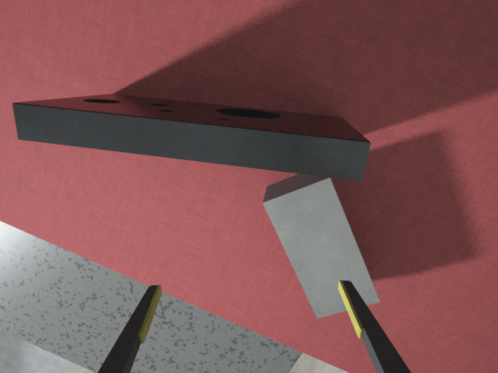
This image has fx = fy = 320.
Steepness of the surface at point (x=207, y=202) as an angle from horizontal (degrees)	0
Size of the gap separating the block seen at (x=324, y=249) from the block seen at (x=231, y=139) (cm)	1.8
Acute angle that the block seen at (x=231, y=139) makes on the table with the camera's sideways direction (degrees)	5
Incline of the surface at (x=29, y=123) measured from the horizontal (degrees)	0
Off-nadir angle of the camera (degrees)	21
